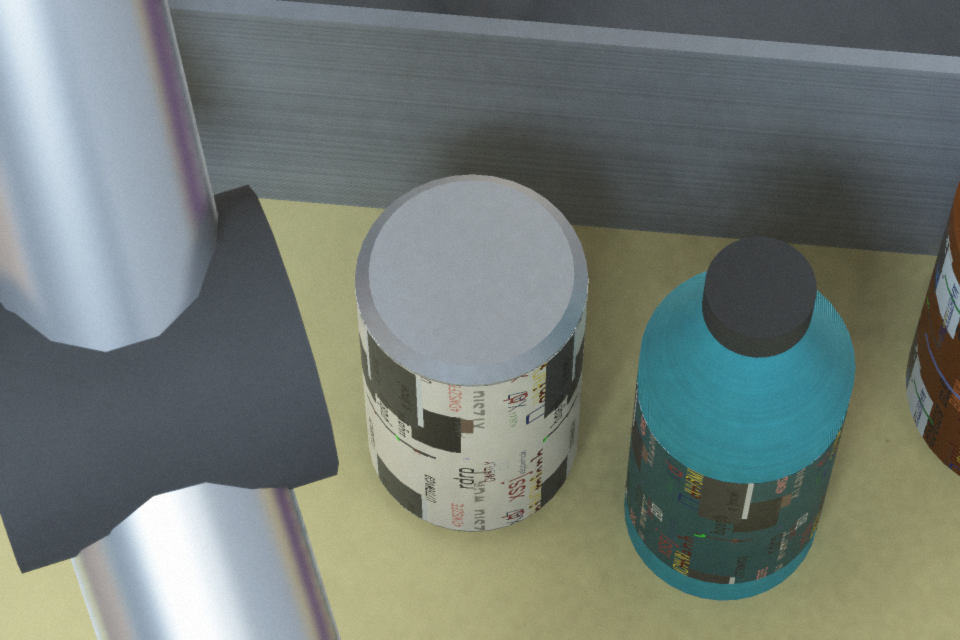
The camera is separated from the can located at (472, 350) by 91 centimetres.
The surface at (169, 121) lies at roughly 55 centimetres from the camera.
Measured in 3D, the distance from the can located at (472, 350) to the bottle located at (736, 422) is 8 centimetres.
Between the bottle located at (736, 422) and the surface at (765, 3), the more distant from the lens is the surface at (765, 3).
The distance separating the surface at (169, 121) and the surface at (930, 424) is roughly 51 centimetres.
The camera is separated from the surface at (450, 158) by 103 centimetres.
In this image, the depth of the surface at (930, 424) is roughly 101 centimetres.
The surface at (350, 16) lies at roughly 96 centimetres from the camera.
